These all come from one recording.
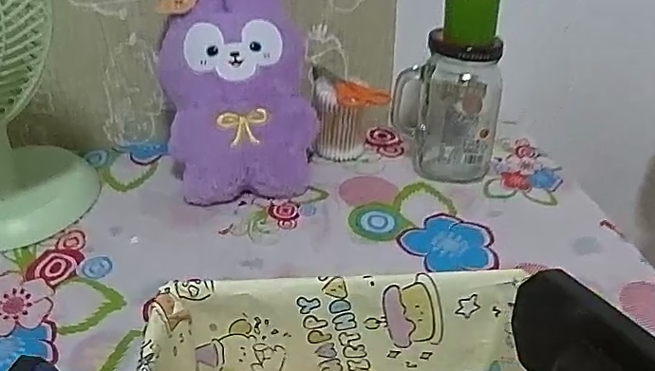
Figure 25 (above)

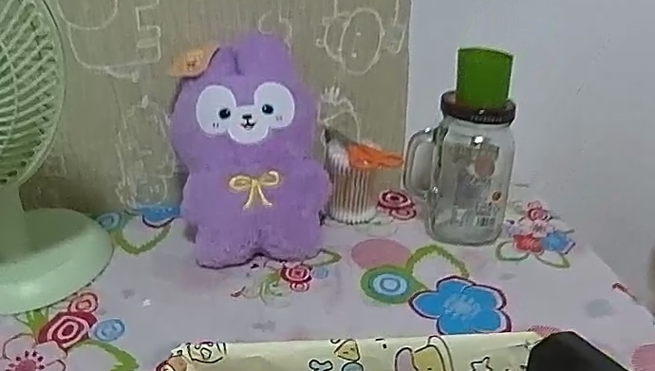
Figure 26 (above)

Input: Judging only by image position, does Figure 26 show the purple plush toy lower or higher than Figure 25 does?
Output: Lower.
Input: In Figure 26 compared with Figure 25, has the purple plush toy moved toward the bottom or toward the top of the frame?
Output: Toward the bottom.
